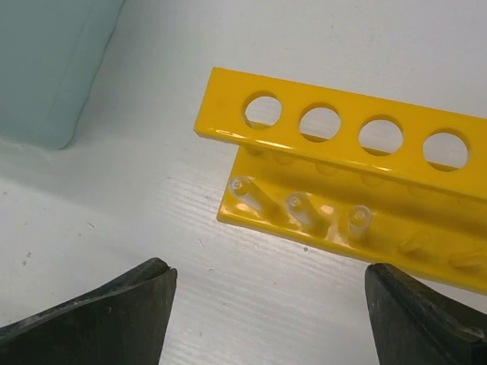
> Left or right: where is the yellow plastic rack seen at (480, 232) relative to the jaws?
Right, as far as I can tell.
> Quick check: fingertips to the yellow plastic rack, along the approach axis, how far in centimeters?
7.8 centimeters along the approach axis.
